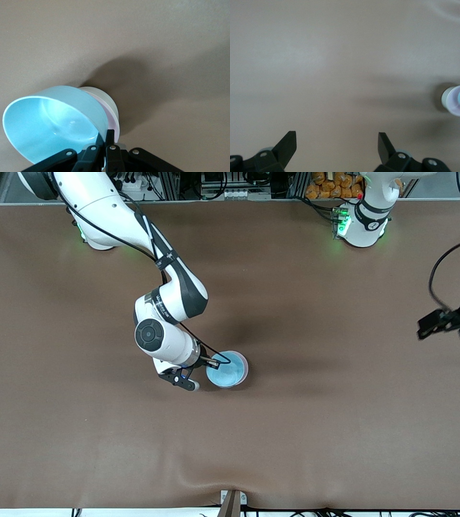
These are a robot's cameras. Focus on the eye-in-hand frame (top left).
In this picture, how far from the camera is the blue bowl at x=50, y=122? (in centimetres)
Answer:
Roughly 18.9 centimetres from the viewpoint.
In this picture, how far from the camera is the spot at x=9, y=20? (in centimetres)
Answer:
Roughly 22.3 centimetres from the viewpoint.
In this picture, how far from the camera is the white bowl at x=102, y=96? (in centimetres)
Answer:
Roughly 20.4 centimetres from the viewpoint.
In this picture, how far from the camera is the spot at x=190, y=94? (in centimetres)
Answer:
Roughly 20.6 centimetres from the viewpoint.
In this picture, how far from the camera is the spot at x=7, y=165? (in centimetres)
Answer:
Roughly 34.9 centimetres from the viewpoint.
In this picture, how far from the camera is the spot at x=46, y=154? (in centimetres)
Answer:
Roughly 17.7 centimetres from the viewpoint.
